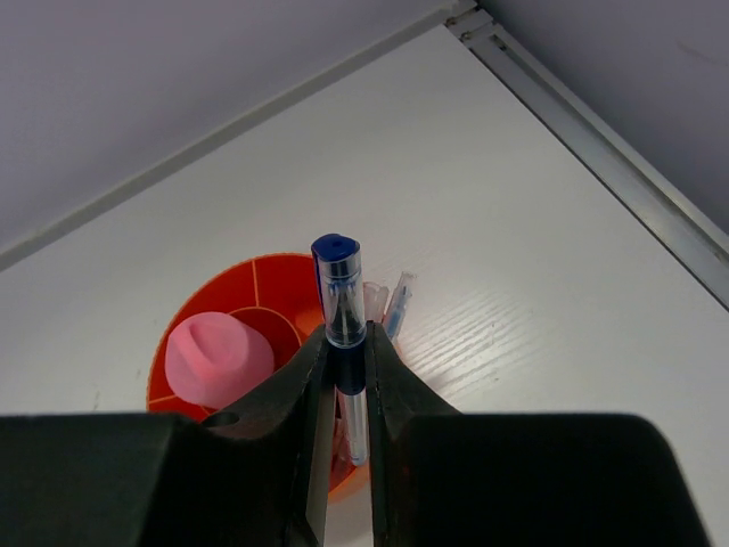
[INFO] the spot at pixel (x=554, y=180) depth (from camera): 376 millimetres
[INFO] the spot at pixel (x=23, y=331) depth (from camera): 420 millimetres
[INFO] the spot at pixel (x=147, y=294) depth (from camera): 409 millimetres
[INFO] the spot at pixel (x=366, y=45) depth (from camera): 499 millimetres
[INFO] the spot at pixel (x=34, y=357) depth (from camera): 405 millimetres
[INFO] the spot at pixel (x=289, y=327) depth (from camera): 241 millimetres
